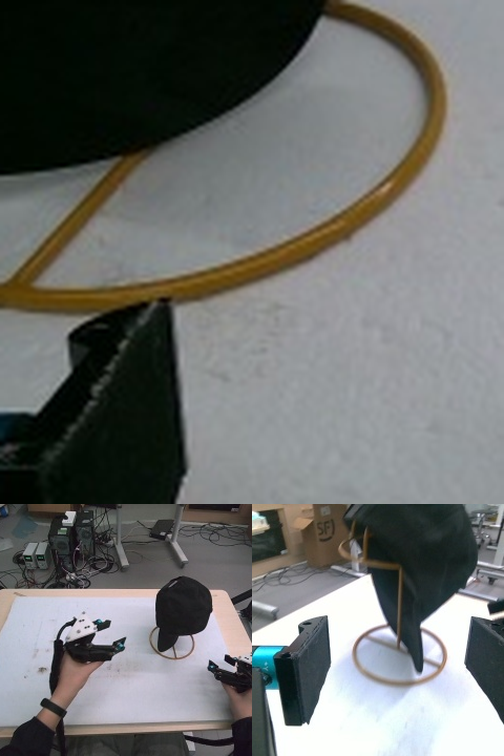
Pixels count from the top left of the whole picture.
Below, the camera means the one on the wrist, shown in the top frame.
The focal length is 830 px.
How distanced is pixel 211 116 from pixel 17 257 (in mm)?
67

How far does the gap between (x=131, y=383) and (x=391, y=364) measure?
8.5cm

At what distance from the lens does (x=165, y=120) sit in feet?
0.765

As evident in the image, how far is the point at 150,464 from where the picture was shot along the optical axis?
90mm

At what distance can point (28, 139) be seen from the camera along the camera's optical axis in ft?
0.744

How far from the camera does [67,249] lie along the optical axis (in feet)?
0.689

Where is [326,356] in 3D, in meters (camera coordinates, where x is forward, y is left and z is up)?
(0.166, -0.015, -0.021)

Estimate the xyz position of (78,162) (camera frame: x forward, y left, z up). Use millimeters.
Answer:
(235, 46, 24)

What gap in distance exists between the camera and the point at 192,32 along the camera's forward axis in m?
0.221

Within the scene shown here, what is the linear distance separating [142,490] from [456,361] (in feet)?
0.290

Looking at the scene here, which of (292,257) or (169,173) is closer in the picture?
(292,257)

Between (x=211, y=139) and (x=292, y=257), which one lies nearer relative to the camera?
(x=292, y=257)

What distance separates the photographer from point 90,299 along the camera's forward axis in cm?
18.9

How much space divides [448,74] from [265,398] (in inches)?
5.03

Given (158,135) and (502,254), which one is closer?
(502,254)

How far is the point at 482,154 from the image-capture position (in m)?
0.209

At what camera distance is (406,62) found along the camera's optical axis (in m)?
0.253
